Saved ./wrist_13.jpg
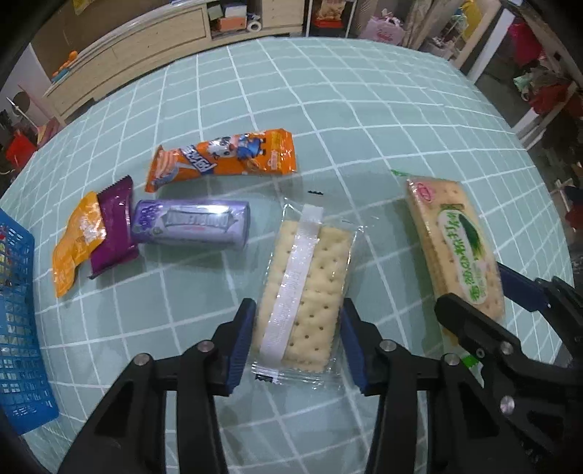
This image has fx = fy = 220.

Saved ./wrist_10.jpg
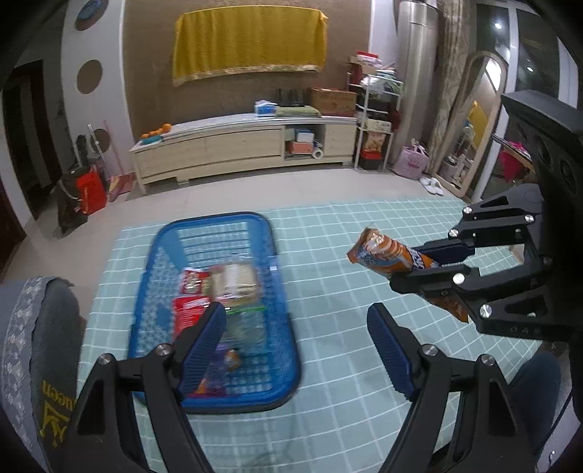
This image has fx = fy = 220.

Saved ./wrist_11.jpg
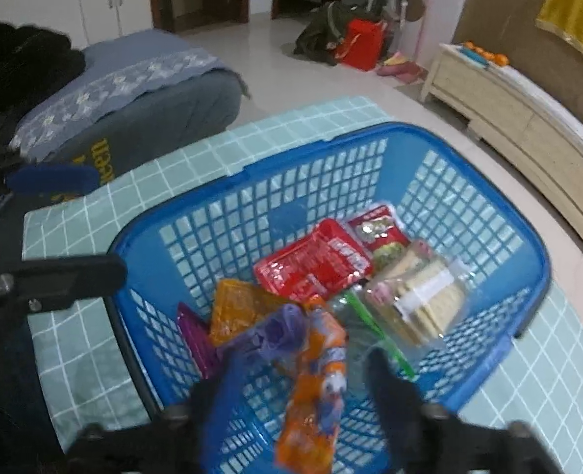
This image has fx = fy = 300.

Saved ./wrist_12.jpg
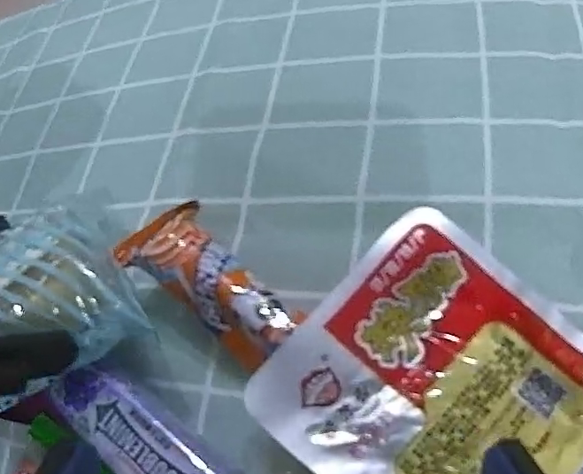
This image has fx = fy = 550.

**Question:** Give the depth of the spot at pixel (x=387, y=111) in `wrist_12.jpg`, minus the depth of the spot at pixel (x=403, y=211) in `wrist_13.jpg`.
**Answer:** 3.8 cm

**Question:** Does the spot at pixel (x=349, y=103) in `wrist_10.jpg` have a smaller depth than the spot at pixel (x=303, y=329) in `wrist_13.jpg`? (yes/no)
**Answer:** No

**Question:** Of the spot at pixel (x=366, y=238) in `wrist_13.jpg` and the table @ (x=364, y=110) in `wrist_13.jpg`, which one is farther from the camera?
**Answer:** The table @ (x=364, y=110) in `wrist_13.jpg`

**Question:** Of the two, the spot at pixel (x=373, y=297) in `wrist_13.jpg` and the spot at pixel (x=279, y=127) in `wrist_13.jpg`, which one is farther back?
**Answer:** The spot at pixel (x=279, y=127) in `wrist_13.jpg`

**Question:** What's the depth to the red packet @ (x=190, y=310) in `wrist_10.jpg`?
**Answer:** About 28.9 cm

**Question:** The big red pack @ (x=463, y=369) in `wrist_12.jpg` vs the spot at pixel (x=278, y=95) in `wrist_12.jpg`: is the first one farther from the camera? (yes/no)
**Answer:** No

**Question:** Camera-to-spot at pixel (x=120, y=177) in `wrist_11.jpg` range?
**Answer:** About 36.0 cm

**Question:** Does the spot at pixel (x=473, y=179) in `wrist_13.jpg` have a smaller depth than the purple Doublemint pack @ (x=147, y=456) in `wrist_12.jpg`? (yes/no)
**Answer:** No

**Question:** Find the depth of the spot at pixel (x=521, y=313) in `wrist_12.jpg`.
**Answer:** About 13.8 cm

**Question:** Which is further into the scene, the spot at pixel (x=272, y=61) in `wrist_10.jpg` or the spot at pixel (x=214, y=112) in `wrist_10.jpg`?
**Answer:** The spot at pixel (x=214, y=112) in `wrist_10.jpg`

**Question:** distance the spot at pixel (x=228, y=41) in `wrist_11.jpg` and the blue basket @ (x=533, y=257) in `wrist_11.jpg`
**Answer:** About 240.0 cm

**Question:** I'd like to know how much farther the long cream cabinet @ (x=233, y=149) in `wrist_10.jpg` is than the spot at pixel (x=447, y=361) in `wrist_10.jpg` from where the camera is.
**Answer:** About 135.7 cm

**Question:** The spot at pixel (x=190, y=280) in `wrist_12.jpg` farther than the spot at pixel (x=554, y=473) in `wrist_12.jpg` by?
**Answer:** About 4.3 cm

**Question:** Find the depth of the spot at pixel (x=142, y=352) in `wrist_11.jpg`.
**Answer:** About 11.6 cm

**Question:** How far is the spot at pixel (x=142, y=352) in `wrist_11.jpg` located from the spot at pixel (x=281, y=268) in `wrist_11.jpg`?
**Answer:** About 13.8 cm

